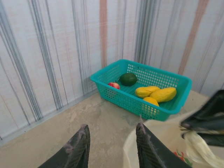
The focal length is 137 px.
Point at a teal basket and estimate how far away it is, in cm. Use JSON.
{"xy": [122, 100], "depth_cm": 51.0}
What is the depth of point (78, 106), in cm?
56.4
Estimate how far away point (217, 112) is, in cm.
13.3
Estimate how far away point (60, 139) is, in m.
0.433
